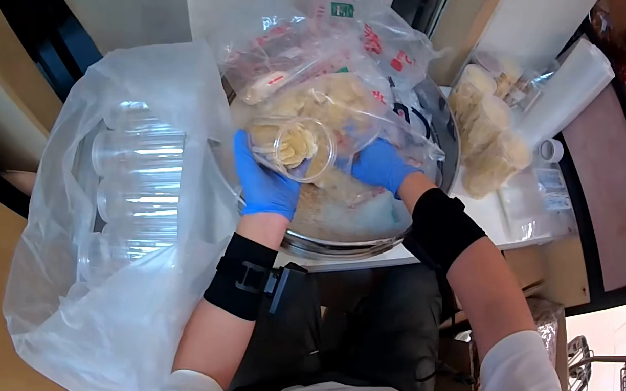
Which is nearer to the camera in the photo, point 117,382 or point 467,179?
point 117,382

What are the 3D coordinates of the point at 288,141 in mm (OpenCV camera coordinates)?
(-33, -73, 419)

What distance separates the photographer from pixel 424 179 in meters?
0.447

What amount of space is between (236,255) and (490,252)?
0.310 metres

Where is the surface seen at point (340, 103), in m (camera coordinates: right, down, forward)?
(0.050, -0.161, 0.534)

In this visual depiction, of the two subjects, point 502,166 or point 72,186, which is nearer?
point 72,186

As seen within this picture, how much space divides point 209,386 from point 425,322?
0.410m

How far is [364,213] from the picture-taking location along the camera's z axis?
1.741ft

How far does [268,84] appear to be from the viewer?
22.79 inches

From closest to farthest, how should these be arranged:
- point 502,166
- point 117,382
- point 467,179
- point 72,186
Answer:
point 117,382
point 72,186
point 502,166
point 467,179

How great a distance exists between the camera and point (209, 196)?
0.446 meters

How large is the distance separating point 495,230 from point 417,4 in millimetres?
608

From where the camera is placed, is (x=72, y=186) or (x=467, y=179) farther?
(x=467, y=179)

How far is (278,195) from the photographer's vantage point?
403 mm

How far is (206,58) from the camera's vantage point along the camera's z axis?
1.357 feet

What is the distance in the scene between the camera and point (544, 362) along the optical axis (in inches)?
8.27

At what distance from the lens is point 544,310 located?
0.570m

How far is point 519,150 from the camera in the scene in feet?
1.516

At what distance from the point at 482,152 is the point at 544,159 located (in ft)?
0.886

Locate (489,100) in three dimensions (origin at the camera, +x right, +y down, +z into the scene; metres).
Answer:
(0.324, -0.173, 0.490)

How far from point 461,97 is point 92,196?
670 mm

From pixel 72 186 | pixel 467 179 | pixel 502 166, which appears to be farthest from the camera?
pixel 467 179

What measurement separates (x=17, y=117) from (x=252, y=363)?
3.010ft
